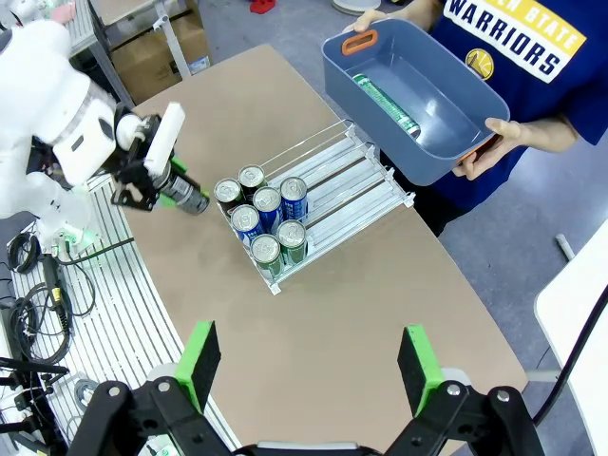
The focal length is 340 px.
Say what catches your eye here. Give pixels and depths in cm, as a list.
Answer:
- held can (184, 197): 50.0 cm
- dispenser (347, 177): 78.7 cm
- bin (419, 157): 47.4 cm

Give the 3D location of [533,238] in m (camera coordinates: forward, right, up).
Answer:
(1.682, 1.345, -0.018)

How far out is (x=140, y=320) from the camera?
81.4 centimetres

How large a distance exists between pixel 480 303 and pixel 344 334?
316 millimetres

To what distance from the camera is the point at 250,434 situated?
1.988ft

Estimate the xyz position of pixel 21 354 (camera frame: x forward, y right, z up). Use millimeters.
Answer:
(727, -844, -357)

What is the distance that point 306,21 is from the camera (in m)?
2.197

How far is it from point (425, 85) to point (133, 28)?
2.131 m

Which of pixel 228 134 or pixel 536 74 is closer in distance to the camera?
pixel 536 74

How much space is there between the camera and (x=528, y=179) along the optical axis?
5.937ft

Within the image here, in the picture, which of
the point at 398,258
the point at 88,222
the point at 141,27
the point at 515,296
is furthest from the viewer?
the point at 141,27

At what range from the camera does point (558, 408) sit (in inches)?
52.43

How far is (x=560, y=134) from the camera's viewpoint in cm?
49.3

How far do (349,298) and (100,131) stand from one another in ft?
1.820

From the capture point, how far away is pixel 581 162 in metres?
1.853

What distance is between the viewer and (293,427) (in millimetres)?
610

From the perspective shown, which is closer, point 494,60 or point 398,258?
point 494,60

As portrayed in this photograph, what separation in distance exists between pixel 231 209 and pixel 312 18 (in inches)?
87.08
